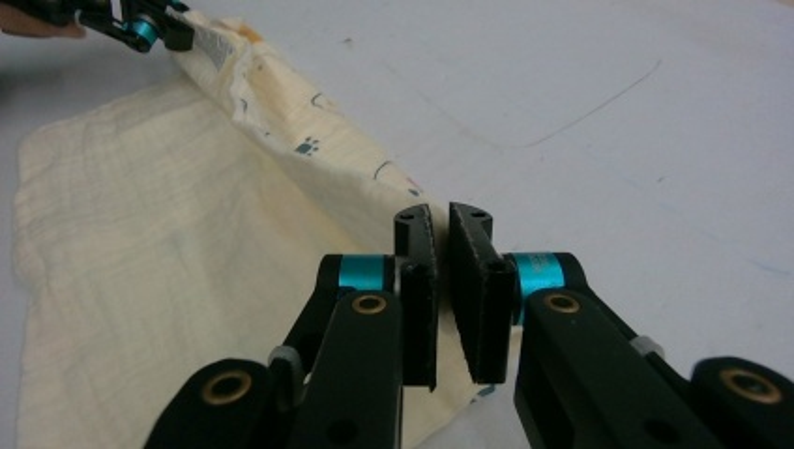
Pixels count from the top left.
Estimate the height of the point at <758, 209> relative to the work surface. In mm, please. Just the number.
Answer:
0
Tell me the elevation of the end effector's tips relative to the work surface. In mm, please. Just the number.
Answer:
67
